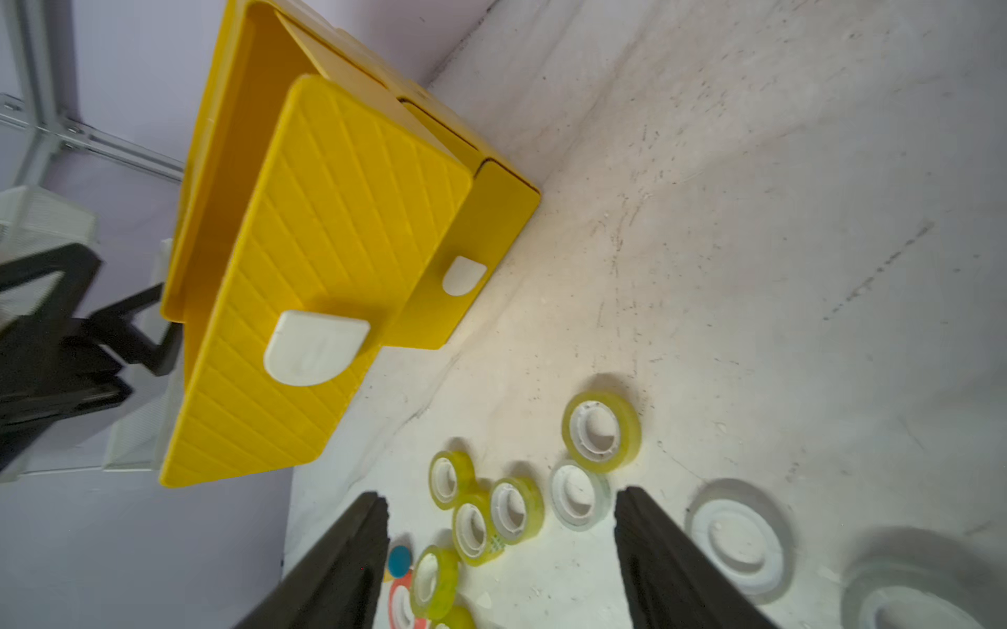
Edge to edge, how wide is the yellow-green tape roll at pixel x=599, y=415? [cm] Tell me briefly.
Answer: Just about 5.1 cm.
